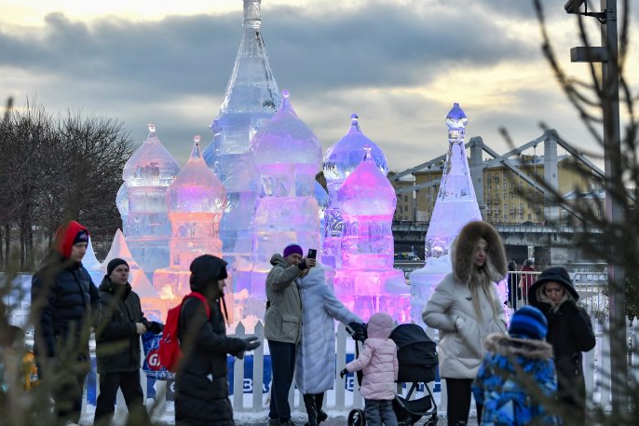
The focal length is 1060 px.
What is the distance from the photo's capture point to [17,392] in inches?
92.6

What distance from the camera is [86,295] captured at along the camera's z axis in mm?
7226

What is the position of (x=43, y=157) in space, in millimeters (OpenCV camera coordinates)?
(-10027, -2029, 38560)

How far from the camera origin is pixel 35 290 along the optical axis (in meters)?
6.51

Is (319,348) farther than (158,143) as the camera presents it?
No

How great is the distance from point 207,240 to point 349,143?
10.2ft

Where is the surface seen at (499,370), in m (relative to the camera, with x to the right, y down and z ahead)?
(0.62, 0.54, 3.66)

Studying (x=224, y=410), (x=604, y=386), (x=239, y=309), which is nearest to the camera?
(x=604, y=386)

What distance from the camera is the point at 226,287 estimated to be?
15.2 meters

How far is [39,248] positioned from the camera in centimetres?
303

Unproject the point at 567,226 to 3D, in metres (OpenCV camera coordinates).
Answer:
(0.81, 0.04, 3.48)

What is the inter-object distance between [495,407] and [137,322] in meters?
3.69

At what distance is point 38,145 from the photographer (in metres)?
39.3

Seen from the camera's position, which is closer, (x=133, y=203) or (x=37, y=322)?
(x=37, y=322)

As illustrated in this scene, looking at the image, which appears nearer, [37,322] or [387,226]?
[37,322]

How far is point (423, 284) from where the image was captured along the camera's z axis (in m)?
15.2

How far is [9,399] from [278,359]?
22.1ft

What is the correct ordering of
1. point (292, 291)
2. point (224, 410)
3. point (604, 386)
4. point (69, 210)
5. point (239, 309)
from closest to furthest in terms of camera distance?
point (69, 210), point (604, 386), point (224, 410), point (292, 291), point (239, 309)

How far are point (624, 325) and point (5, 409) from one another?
84.0 inches

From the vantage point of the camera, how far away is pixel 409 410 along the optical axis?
893cm

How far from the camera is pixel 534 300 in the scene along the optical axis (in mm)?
6719

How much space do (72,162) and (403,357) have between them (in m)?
30.7

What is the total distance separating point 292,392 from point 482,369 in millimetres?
5033
